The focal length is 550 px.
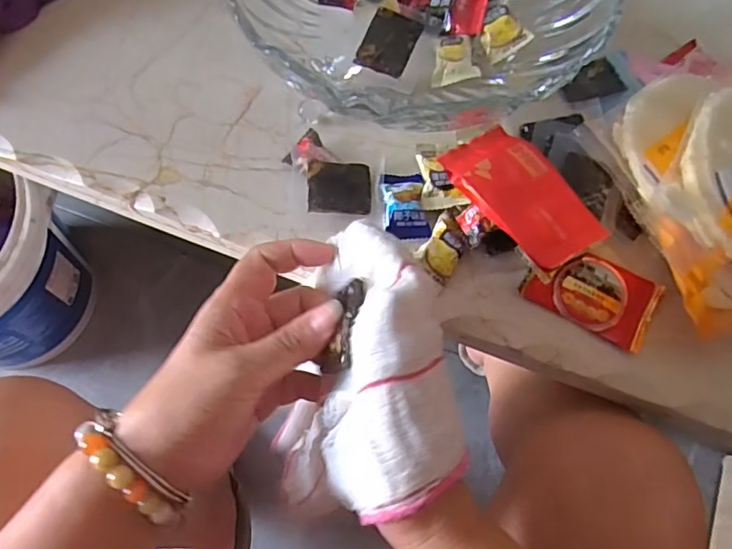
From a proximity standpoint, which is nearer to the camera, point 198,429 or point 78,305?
point 198,429

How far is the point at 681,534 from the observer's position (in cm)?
28.1

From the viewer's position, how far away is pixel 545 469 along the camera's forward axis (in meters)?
0.308

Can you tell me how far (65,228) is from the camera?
77.2cm

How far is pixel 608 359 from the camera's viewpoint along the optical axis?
34.7 cm

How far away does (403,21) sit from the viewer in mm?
370

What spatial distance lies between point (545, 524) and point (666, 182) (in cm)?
19.8

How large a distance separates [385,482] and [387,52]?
26.7 centimetres

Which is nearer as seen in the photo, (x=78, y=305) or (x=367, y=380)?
(x=367, y=380)

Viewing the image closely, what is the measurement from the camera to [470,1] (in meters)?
0.375

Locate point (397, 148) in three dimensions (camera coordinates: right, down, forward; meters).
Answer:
(0.020, -0.085, 0.386)

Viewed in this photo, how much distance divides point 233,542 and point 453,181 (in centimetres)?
49.4

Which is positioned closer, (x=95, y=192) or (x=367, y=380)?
(x=367, y=380)

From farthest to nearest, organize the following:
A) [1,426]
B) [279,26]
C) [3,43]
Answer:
[3,43]
[279,26]
[1,426]

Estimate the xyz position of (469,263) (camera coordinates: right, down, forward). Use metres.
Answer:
(0.064, -0.006, 0.357)

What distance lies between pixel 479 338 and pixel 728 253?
5.51 inches

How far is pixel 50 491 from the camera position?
0.754ft

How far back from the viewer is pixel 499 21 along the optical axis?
0.367 m

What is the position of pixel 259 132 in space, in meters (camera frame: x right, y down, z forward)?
(-0.075, -0.096, 0.385)

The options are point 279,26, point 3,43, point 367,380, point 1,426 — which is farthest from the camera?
point 3,43

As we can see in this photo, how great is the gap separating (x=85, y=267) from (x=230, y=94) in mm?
472

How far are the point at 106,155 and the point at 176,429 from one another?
0.710 feet

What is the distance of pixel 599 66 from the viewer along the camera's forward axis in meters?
0.414
